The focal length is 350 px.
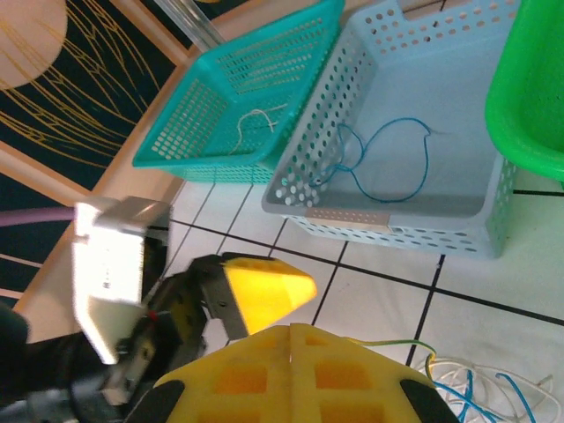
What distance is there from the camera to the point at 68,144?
60.1cm

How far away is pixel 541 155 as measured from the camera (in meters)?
0.198

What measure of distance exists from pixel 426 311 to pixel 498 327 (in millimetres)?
52

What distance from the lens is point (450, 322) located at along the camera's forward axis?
27.2 centimetres

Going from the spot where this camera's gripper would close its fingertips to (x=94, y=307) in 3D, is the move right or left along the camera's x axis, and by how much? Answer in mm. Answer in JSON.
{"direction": "left", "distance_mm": 88}

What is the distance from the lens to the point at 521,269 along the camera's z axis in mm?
261

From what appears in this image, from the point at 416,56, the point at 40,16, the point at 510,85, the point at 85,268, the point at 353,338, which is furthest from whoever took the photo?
the point at 40,16

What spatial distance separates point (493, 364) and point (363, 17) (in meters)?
0.400

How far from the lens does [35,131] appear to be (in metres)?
0.566

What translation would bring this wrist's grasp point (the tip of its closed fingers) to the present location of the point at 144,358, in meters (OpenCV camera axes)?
(-0.072, 0.038, 0.082)

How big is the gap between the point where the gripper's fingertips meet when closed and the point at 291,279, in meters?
0.141

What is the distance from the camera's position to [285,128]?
36.9 centimetres

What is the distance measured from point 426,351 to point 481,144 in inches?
7.78

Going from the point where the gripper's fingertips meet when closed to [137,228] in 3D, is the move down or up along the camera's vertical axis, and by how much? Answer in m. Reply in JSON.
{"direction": "up", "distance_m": 0.029}

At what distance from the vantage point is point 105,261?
0.492ft

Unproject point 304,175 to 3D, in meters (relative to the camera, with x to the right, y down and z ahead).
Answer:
(0.025, -0.044, 0.391)

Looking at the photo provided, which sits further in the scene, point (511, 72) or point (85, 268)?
point (511, 72)

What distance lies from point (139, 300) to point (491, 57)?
0.417 metres

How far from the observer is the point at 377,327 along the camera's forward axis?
306 mm

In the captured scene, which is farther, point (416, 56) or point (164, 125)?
point (164, 125)

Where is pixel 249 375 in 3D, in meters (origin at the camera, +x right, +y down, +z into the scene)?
(-0.007, 0.033, 0.071)

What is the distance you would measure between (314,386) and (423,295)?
0.263 m

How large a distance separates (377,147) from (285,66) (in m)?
0.251

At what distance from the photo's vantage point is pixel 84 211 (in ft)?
0.533

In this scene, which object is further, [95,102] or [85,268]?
[95,102]

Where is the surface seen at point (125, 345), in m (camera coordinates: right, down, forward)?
(-0.079, 0.065, 0.174)

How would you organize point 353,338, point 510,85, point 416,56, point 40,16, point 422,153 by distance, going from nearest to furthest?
point 510,85
point 353,338
point 422,153
point 416,56
point 40,16
